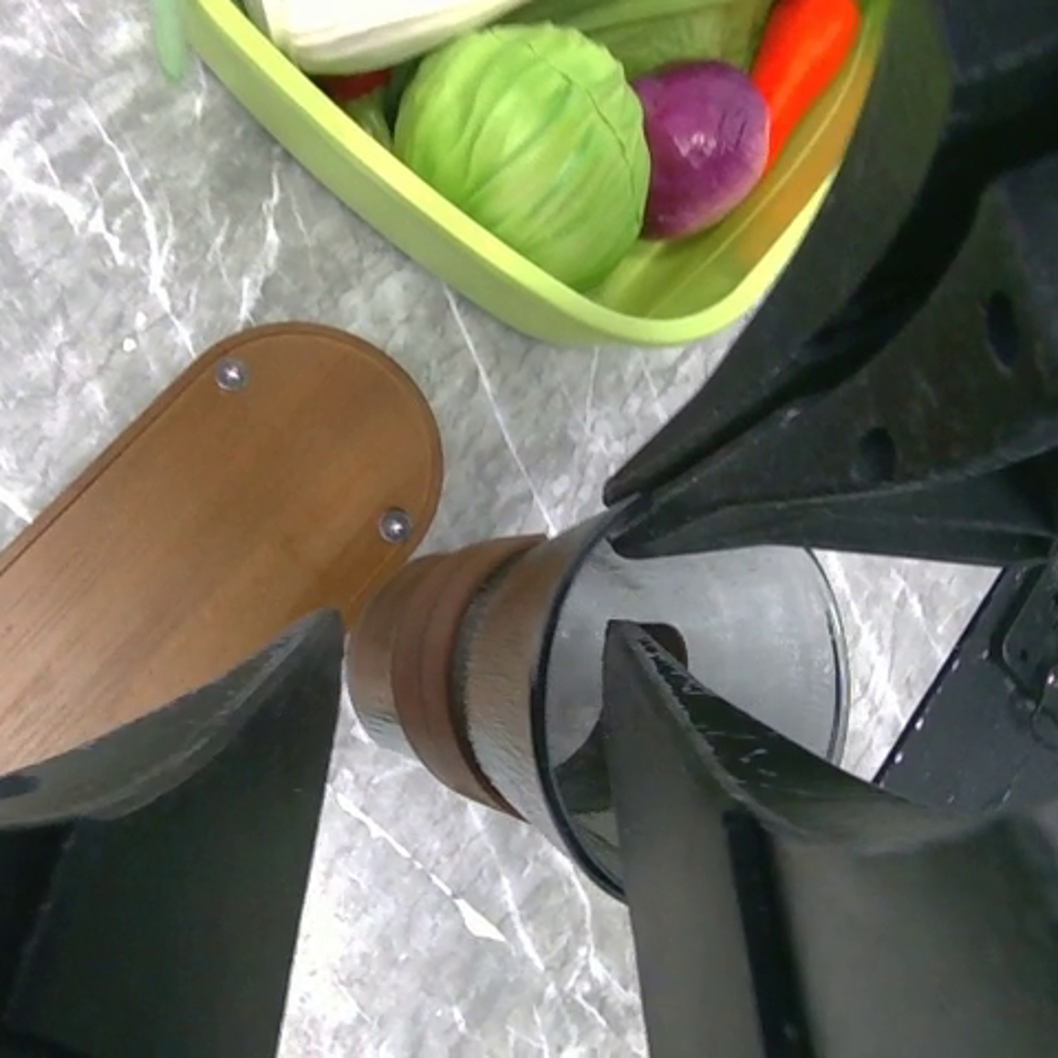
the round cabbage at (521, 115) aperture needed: 8.7 cm.
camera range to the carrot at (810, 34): 39.5 cm.
